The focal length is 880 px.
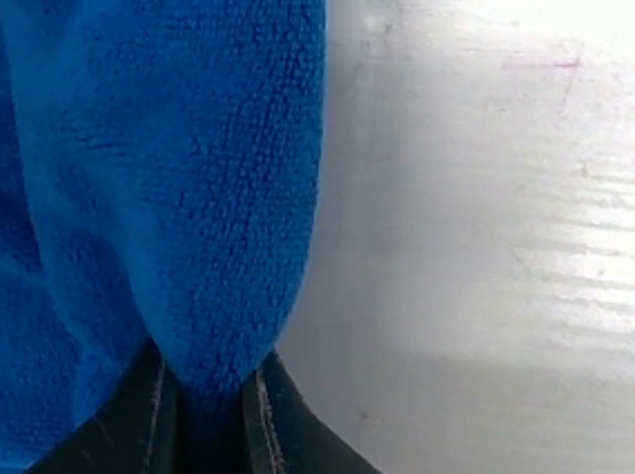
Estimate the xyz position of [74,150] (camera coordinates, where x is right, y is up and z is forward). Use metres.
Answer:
(-0.039, 0.014, 0.139)

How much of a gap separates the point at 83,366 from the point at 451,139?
0.255ft

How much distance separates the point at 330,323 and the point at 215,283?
0.102 ft

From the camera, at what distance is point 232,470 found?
5.28 inches

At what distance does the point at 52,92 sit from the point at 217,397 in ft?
0.18

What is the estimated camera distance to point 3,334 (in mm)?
163

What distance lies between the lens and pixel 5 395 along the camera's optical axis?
16.5cm

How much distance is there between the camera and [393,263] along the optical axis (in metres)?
0.15

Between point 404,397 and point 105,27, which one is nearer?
point 105,27

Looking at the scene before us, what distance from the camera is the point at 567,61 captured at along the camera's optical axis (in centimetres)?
14.0

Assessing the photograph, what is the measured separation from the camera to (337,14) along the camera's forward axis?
5.66 inches

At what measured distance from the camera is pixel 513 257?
148mm

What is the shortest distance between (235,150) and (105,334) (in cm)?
4.4

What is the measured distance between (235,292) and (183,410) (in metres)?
0.02

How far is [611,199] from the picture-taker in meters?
0.14

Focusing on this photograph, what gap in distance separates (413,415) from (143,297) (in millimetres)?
54

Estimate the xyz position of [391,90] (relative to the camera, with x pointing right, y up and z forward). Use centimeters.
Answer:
(1.2, 2.4, 14.5)

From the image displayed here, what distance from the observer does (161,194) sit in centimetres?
13.1

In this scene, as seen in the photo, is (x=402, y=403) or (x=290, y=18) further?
(x=402, y=403)

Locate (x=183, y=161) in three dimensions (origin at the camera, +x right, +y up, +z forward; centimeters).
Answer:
(-2.0, 1.1, 13.0)
